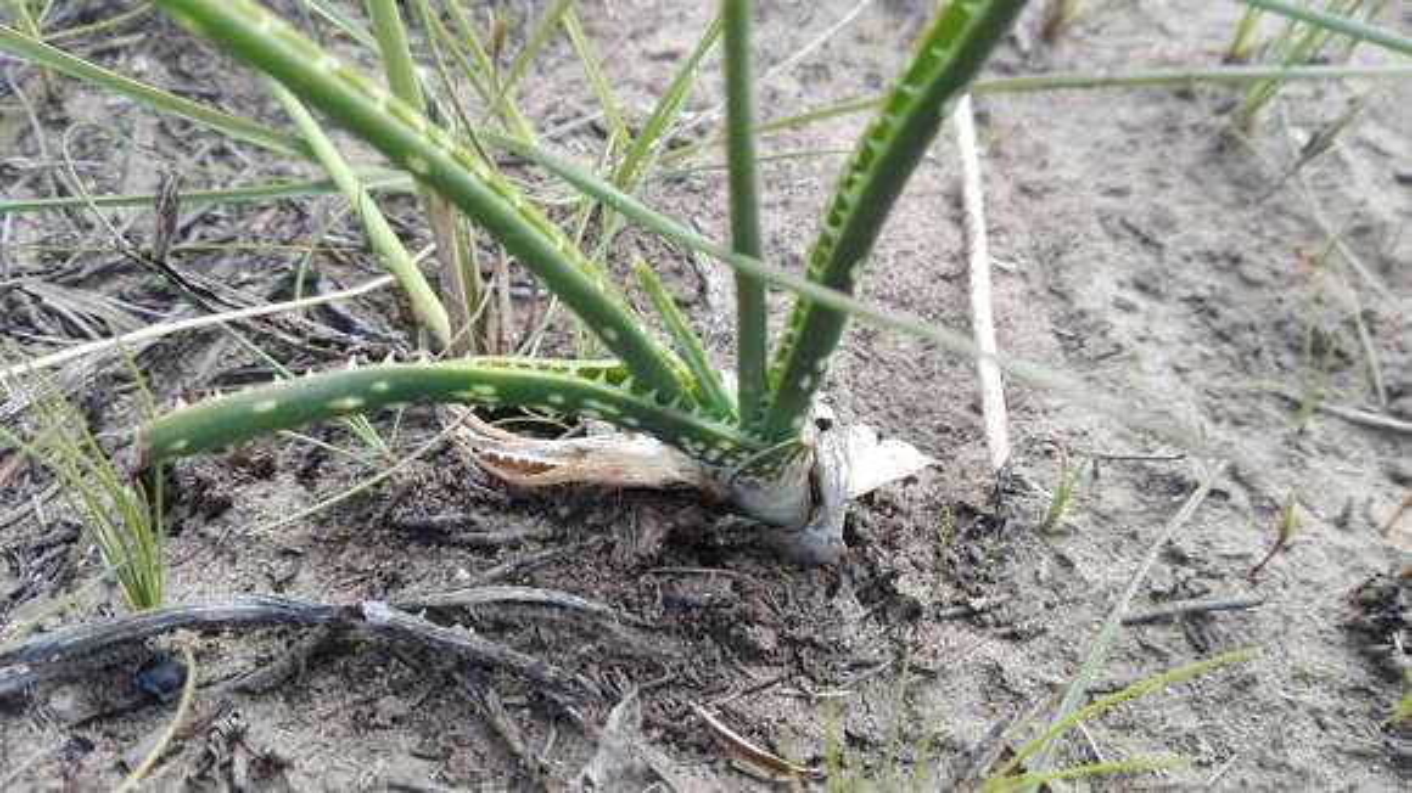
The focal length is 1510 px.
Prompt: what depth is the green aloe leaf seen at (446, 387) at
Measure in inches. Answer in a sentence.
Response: Measured from the camera, the green aloe leaf seen at (446, 387) is 11 in away.

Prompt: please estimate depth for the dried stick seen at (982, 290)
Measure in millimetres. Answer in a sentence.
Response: Seen from the camera, the dried stick seen at (982, 290) lies at a depth of 436 mm.

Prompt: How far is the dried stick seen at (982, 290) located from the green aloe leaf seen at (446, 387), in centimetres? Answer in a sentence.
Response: The 3D distance between the dried stick seen at (982, 290) and the green aloe leaf seen at (446, 387) comes to 20 cm.

